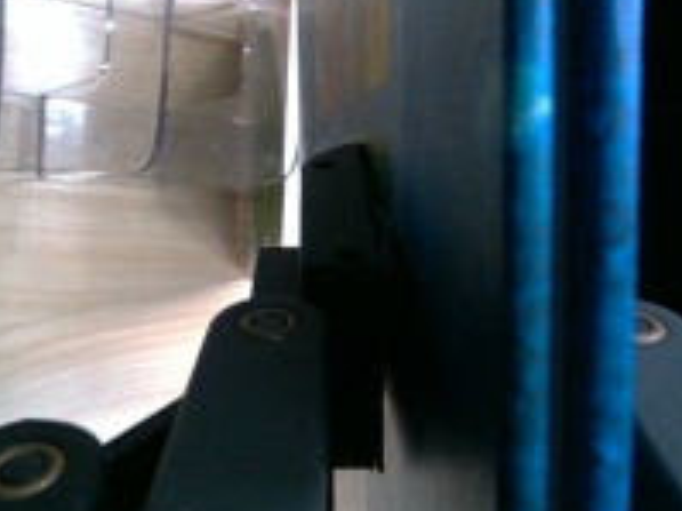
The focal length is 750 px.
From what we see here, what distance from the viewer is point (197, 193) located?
1.558ft

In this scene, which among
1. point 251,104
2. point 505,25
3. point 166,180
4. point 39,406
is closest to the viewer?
point 505,25

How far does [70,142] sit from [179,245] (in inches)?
3.77

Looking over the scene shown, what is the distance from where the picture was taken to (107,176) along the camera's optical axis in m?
0.430

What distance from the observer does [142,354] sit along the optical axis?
459 millimetres

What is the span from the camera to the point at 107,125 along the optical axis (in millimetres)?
427

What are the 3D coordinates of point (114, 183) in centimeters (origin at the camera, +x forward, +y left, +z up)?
(43.4, 13.3, 4.3)

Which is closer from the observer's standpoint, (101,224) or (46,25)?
(46,25)

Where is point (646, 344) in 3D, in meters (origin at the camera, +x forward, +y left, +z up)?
(0.075, -0.030, -0.009)

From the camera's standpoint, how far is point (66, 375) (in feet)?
1.398

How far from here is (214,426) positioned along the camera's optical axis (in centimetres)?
6.5

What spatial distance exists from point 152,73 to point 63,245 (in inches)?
4.55

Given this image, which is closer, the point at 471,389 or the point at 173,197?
the point at 471,389

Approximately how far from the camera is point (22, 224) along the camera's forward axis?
398 millimetres

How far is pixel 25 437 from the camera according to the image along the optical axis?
0.212 feet

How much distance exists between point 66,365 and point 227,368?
0.385 metres

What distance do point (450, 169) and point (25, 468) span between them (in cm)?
4.4
